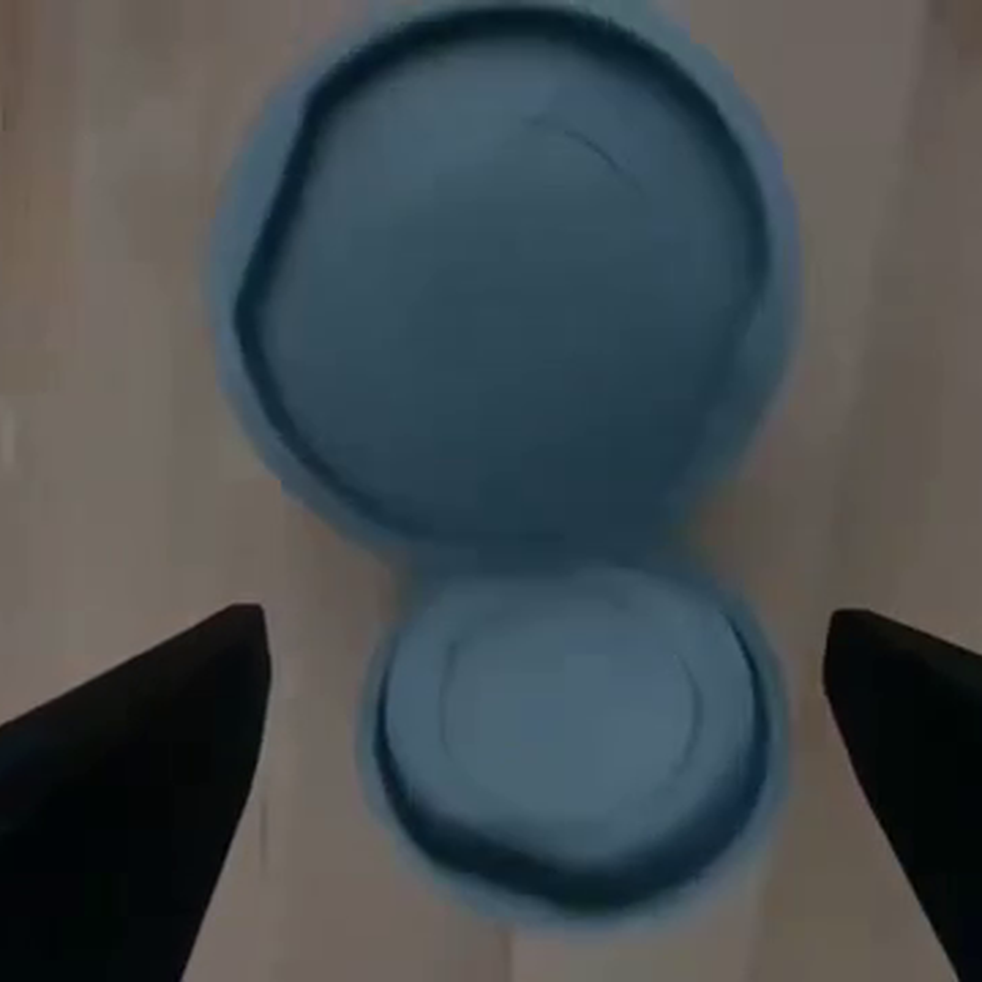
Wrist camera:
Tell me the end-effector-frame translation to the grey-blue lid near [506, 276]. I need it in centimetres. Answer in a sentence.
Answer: You'd move 0.8 centimetres left, 4.5 centimetres up and 0.8 centimetres forward.
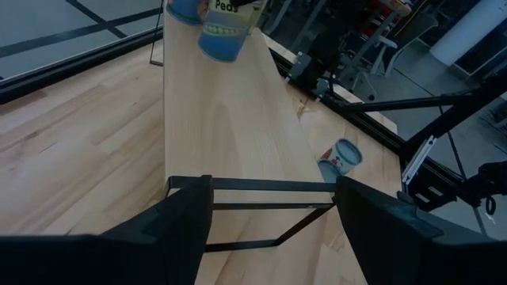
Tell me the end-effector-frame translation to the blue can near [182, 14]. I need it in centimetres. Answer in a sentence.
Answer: You'd move 12.9 centimetres left, 11.3 centimetres up and 36.1 centimetres forward.
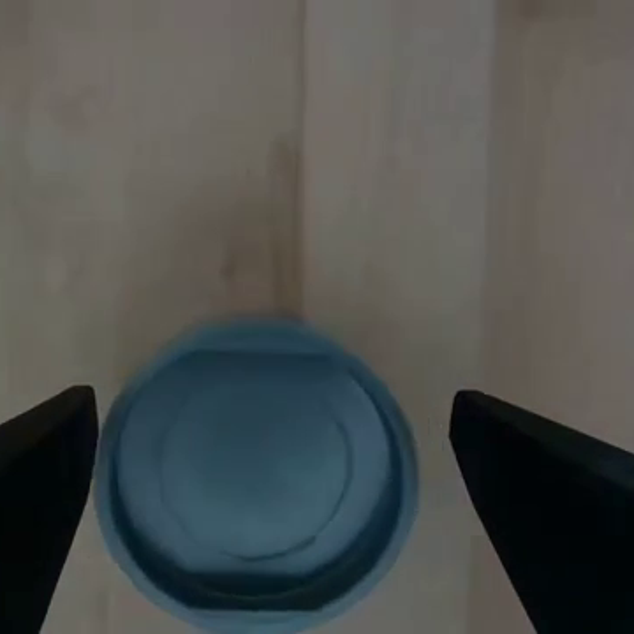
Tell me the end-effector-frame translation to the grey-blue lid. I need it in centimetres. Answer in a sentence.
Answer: You'd move 0.6 centimetres left, 1.8 centimetres down and 0.5 centimetres forward.
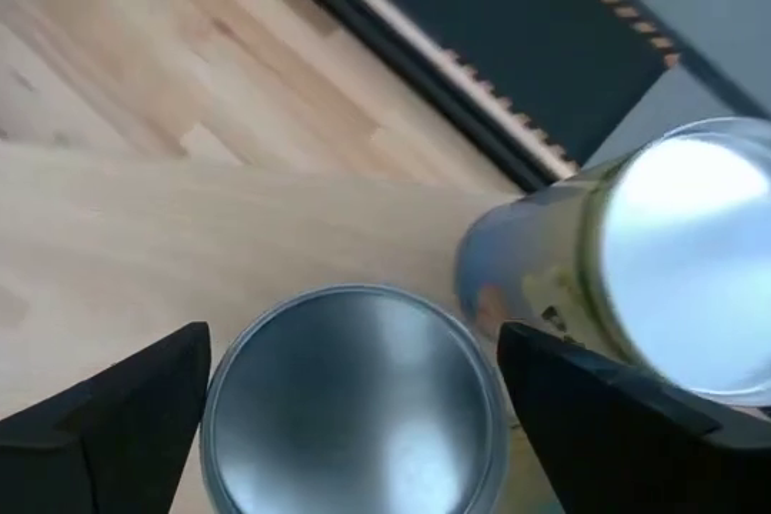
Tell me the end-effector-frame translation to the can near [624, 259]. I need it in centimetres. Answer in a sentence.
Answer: You'd move 6.1 centimetres right, 1.8 centimetres up and 0.6 centimetres forward.
